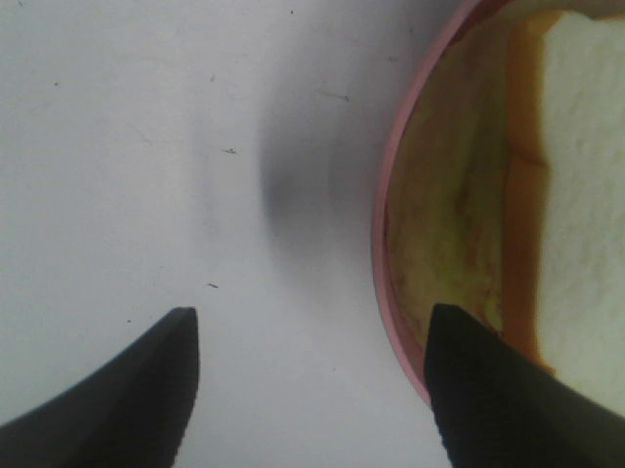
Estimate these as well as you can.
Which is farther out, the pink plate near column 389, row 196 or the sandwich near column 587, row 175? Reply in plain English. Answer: The pink plate is farther.
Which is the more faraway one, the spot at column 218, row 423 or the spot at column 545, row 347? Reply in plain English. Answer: The spot at column 218, row 423 is further.
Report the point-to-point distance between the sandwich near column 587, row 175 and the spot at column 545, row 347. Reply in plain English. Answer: 0.051 m
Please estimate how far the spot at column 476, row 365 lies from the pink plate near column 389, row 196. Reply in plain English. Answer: Around 0.082 m.
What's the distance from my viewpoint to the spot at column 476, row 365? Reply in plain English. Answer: The camera is 0.092 m from the spot at column 476, row 365.
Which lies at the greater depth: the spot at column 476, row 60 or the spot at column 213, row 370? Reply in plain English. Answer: The spot at column 213, row 370, by depth.
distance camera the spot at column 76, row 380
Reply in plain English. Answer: Close to 0.202 m.
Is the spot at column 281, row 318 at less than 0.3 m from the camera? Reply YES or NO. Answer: YES
